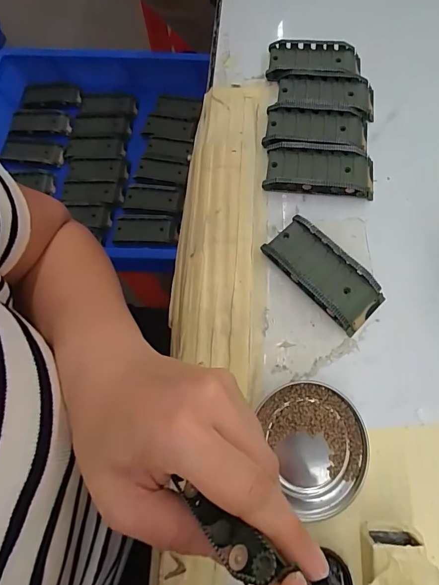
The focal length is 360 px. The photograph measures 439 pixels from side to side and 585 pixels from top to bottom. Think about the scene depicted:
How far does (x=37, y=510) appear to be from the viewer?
0.218 metres

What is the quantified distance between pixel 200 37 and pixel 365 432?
972 millimetres

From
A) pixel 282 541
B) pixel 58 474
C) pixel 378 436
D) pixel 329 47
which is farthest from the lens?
pixel 329 47

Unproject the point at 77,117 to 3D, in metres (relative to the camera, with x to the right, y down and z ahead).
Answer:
(-0.242, -0.317, 0.656)

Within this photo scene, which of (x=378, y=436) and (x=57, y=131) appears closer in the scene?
(x=378, y=436)

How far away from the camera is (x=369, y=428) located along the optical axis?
0.254 metres

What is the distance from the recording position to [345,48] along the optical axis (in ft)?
1.074

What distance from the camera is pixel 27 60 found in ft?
2.112

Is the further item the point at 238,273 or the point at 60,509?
the point at 238,273

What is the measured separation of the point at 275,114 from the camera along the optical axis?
0.324 m

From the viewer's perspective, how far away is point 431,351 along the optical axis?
10.17 inches

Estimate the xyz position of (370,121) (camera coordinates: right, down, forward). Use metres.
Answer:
(0.151, -0.170, 0.315)

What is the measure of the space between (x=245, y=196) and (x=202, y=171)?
1.97 inches

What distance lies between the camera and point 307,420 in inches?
10.28

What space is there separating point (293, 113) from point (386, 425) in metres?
0.278

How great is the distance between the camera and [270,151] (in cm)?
31.5

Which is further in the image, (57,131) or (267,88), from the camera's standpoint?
(57,131)

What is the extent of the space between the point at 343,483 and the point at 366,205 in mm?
212

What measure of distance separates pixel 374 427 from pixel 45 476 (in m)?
0.197

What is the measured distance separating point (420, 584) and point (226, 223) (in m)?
0.260

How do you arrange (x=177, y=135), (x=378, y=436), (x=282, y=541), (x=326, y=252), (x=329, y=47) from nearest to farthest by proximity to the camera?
(x=282, y=541) → (x=378, y=436) → (x=326, y=252) → (x=329, y=47) → (x=177, y=135)

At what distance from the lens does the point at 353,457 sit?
0.250 meters

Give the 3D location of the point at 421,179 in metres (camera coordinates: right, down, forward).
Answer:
(0.190, -0.105, 0.297)
